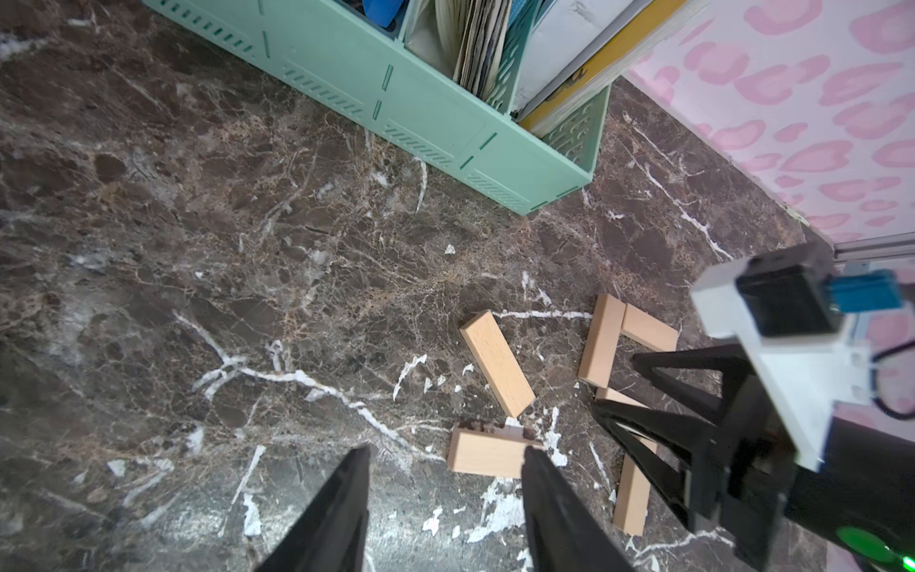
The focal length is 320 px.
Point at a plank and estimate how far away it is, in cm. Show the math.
Position in the image: (481, 332)
Edge pixels: (473, 318), (522, 410)
Span in pixels = √((522 − 473)² + (410 − 318)²) = 104 px
Physical span ≈ 9.2 cm
Depth = focal length × physical span / span in pixels = 320 × 9.2 / 104 = 28.3 cm
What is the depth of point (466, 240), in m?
0.299
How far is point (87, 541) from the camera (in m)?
0.185
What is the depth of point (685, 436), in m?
0.169
